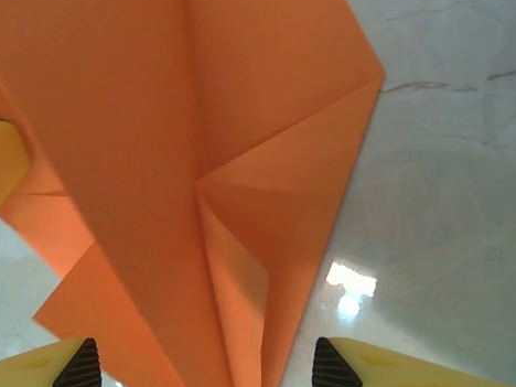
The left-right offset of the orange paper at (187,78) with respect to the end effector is 0.5 cm left.
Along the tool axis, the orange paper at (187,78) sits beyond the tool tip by 5.3 cm.
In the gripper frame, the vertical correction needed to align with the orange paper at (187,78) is 4.9 cm up.
